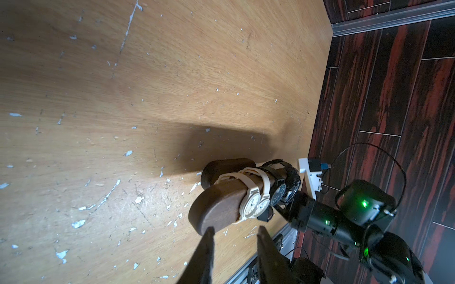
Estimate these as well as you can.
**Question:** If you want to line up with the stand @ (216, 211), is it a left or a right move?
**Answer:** Left

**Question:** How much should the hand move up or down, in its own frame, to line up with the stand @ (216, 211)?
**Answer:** 1.4 inches down

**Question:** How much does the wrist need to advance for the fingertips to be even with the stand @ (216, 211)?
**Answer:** ~1.9 inches

